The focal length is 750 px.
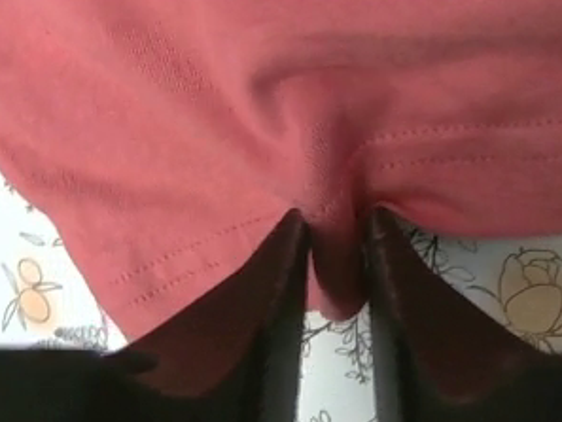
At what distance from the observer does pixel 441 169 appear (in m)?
0.136

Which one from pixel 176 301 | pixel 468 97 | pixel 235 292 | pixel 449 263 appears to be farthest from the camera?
pixel 176 301

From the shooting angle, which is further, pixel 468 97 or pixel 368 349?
pixel 368 349

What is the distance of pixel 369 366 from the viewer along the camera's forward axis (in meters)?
0.169

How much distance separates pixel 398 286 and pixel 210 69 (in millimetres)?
67

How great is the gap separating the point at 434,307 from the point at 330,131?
2.05 inches

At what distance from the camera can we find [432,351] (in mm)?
80

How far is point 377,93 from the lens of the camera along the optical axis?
0.134 m

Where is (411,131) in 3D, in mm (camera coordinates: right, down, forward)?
(24, -15, 136)

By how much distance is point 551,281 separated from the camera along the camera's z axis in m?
0.139

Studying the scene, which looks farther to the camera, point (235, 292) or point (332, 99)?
point (332, 99)

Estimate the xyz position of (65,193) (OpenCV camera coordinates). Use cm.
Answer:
(-5.2, -0.4, 18.6)

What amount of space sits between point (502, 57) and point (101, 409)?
10.1 centimetres

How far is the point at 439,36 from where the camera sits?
0.122 m

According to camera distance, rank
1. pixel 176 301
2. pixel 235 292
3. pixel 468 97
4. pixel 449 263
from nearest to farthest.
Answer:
pixel 235 292 < pixel 468 97 < pixel 449 263 < pixel 176 301

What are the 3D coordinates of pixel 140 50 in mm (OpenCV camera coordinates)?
(-29, -34, 156)

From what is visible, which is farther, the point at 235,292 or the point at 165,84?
the point at 165,84

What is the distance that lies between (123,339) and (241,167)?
0.073 metres

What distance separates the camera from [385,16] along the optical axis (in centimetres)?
12.5

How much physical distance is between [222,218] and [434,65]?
6.3cm

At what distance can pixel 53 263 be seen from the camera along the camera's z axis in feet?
0.671

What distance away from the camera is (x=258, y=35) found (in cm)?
13.6

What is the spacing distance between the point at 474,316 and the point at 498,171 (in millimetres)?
48
